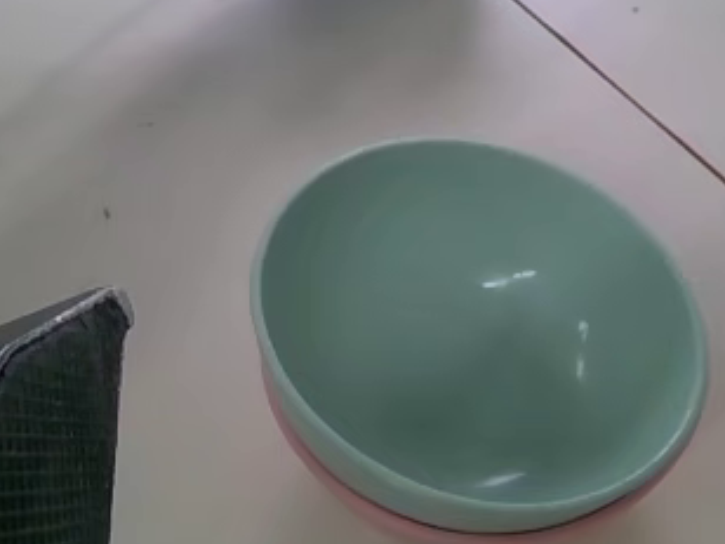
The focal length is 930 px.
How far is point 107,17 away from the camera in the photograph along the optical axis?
17.59 inches

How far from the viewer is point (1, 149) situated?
391 millimetres

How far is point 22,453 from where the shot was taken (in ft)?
0.25

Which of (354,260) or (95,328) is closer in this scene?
(95,328)

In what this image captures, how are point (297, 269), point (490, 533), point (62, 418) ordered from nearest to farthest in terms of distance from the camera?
point (62, 418)
point (490, 533)
point (297, 269)

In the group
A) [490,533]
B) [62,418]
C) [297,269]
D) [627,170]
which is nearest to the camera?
[62,418]

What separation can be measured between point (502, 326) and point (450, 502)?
10.0 centimetres

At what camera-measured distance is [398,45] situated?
1.433 feet

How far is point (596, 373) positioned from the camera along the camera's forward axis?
287 millimetres

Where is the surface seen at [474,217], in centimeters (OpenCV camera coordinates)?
(3.8, -1.9, 31.6)

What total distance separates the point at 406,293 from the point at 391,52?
15.7 centimetres

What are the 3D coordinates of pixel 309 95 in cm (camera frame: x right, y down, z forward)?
(-2.4, -7.9, 41.4)

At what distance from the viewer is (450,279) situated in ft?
1.06

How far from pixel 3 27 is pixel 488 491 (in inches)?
12.73

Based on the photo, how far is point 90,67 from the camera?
1.392 ft

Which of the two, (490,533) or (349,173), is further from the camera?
(349,173)

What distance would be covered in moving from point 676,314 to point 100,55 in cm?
29.1

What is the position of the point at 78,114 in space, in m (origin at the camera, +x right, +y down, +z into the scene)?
(-0.125, -0.070, 0.405)

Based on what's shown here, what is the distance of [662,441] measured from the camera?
0.24 m

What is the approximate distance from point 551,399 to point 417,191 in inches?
3.20

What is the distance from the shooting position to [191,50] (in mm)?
433

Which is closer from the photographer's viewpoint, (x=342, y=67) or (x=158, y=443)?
(x=158, y=443)

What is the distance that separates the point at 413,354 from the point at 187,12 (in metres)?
0.23
